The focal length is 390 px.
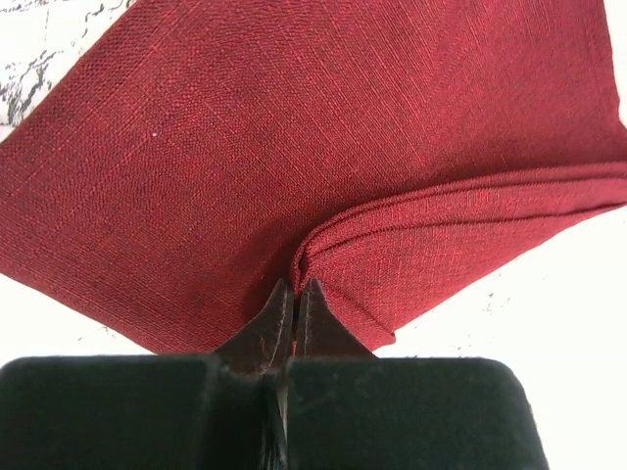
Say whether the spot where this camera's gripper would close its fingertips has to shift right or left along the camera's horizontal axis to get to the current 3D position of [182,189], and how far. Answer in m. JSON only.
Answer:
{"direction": "left", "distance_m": 0.043}

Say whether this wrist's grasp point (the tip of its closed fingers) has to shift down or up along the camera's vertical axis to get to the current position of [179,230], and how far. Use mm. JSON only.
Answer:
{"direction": "up", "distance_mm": 22}

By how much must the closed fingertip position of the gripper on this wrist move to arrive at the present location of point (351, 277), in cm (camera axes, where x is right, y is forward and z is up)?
(2.2, 2.2, 0.2)

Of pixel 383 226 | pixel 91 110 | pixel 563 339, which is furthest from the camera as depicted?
pixel 563 339

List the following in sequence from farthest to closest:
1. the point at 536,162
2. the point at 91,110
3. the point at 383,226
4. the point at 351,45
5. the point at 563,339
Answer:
the point at 563,339, the point at 536,162, the point at 383,226, the point at 351,45, the point at 91,110

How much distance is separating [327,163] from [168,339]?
101 millimetres

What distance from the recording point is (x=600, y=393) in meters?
0.372

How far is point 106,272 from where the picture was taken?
140 mm

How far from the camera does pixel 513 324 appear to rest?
26.6 cm

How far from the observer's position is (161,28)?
0.118 metres

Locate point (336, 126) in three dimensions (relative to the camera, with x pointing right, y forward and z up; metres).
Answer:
(0.008, 0.153, 0.044)

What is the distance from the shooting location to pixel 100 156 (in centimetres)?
12.5

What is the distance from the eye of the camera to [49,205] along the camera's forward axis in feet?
0.409

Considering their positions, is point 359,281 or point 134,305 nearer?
point 134,305

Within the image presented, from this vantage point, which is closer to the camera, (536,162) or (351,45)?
(351,45)

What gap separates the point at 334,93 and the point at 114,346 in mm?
139

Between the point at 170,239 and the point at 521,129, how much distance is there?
0.565 ft

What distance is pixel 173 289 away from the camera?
0.153 meters

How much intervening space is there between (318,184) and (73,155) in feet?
0.286

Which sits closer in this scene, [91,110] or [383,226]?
[91,110]

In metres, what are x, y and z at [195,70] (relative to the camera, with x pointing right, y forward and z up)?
(-0.040, 0.126, 0.055)

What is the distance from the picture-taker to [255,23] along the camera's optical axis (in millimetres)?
129

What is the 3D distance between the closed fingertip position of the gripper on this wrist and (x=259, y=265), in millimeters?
24

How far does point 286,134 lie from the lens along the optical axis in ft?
0.484

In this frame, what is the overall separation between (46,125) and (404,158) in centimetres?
13.2

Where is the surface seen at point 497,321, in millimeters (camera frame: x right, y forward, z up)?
(122, 257, -57)

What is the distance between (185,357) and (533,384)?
0.354 meters
